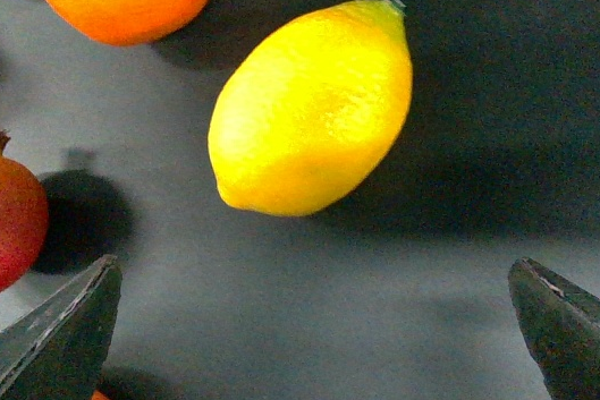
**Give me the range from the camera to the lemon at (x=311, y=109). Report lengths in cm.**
Somewhere near 14.0 centimetres.

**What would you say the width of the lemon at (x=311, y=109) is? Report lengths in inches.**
Looks like 2.7 inches.

